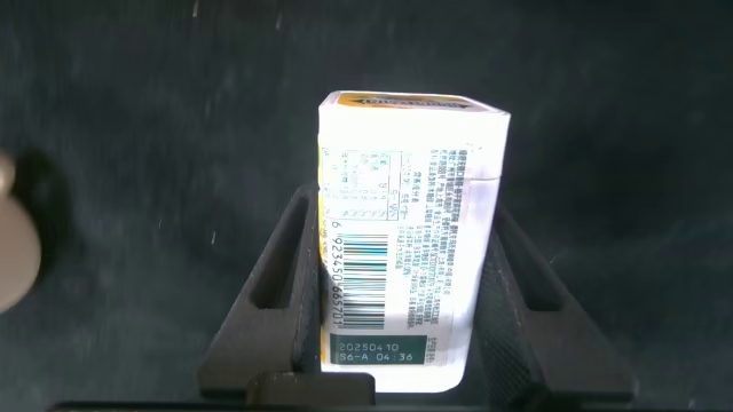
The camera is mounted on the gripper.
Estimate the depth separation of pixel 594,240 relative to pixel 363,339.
3.0 cm
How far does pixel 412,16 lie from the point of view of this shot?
9.9 cm
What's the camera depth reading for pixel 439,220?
8.5 cm
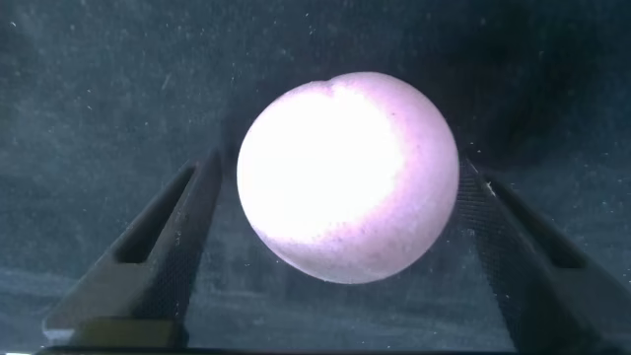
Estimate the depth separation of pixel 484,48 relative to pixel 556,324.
2.9 cm
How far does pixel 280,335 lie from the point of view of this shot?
20.9 cm
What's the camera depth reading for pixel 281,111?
8.6 cm
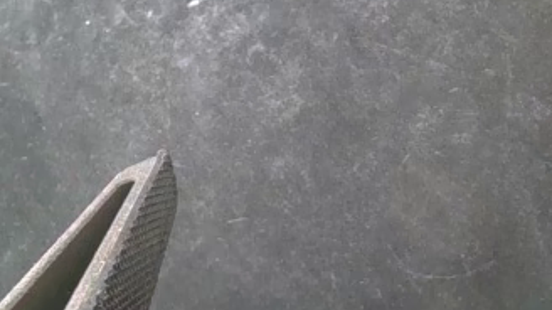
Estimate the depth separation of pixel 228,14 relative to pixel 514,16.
5.2 cm
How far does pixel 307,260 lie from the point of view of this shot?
19.8 cm
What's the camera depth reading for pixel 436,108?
19.3 cm
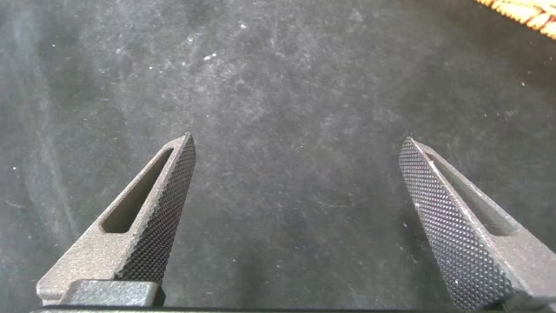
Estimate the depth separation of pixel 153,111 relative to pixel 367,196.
6.7 cm
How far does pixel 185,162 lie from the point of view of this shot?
12.1 cm
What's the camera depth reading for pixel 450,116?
16.5 cm
